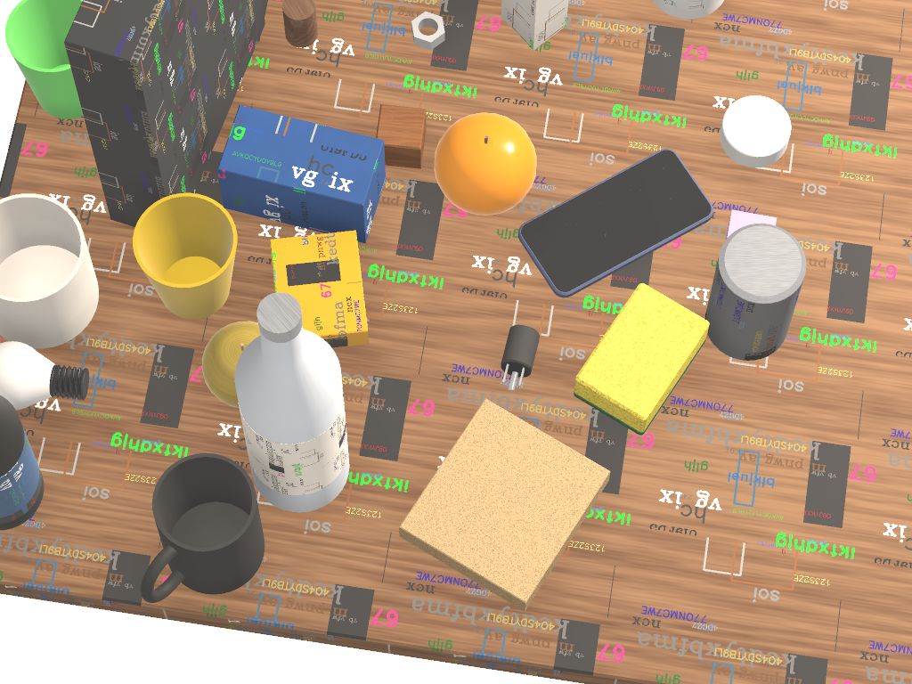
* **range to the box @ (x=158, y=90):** 1.98 m.
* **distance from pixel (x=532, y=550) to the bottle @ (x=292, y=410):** 0.25 m.
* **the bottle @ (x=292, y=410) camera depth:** 1.90 m.
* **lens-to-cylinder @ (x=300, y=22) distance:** 2.20 m.
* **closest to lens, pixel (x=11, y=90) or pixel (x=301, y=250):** Pixel (x=301, y=250).
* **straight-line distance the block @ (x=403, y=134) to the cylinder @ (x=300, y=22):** 0.13 m.
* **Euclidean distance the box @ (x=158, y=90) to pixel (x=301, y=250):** 0.22 m.
